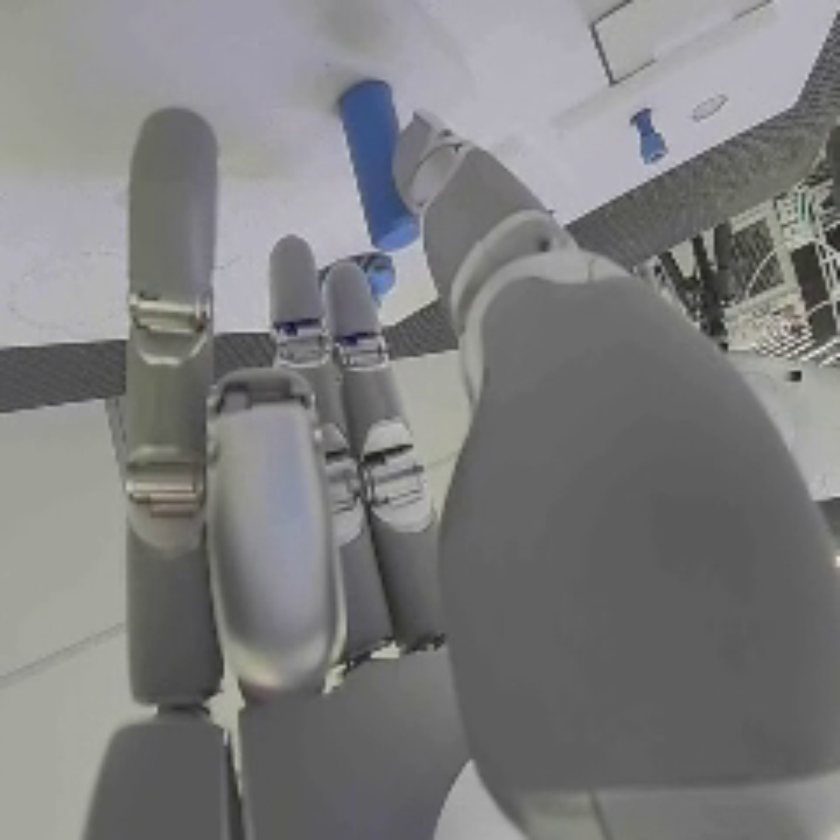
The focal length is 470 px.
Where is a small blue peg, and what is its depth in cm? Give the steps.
Position in the image: (372, 159)
Edge pixels: (359, 81), (401, 247)
Apparent size = √((401 - 359)² + (247 - 81)²) = 171 px
Real size ≈ 4.6 cm
Depth = focal length × real size / apparent size = 470 × 4.6 / 171 = 12.6 cm
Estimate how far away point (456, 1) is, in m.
0.118
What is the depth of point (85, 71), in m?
0.081
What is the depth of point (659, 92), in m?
0.200
